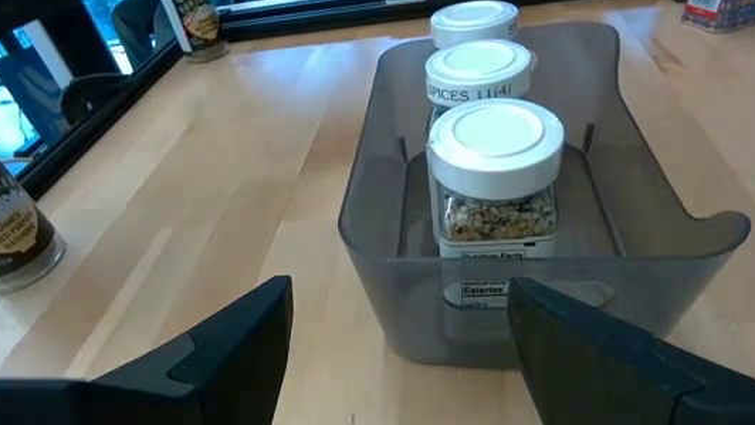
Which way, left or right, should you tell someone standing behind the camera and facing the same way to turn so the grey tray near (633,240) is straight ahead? right
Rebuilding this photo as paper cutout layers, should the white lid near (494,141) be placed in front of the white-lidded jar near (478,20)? yes
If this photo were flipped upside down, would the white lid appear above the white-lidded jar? yes
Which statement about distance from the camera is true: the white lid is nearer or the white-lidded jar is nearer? the white lid is nearer
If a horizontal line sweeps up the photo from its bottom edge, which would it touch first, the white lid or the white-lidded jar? the white lid
